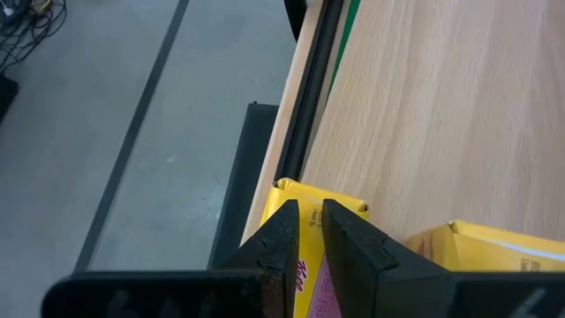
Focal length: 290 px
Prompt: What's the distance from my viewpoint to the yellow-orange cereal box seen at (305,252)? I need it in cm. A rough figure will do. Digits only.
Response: 11

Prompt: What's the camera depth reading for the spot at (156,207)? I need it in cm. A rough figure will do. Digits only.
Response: 128

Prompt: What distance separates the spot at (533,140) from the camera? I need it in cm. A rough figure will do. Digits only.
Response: 21

